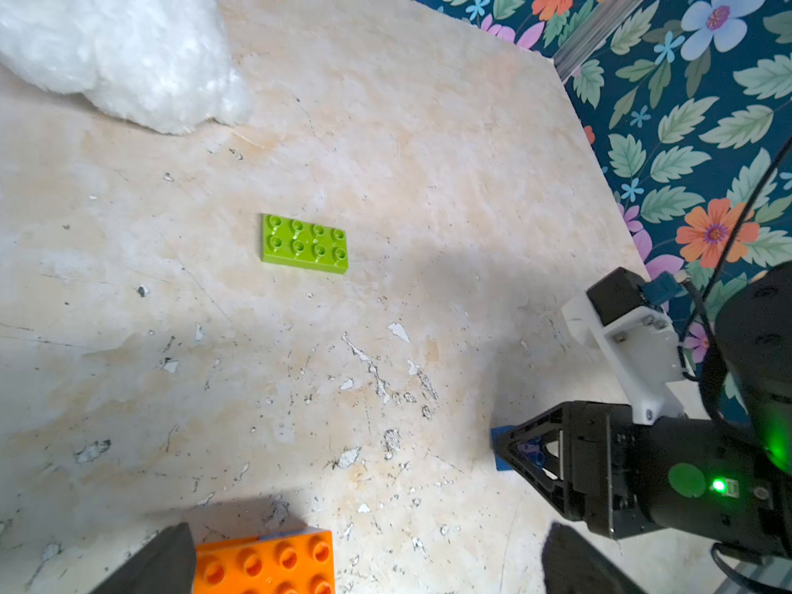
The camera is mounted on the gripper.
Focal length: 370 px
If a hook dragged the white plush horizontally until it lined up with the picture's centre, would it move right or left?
right
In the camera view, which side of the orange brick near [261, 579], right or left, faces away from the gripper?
left
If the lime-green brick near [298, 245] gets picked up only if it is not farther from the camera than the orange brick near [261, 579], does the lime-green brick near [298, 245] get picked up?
no
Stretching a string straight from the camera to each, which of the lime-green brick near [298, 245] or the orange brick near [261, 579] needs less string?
the orange brick
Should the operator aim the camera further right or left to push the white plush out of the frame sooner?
right
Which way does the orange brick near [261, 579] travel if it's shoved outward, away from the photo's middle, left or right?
left
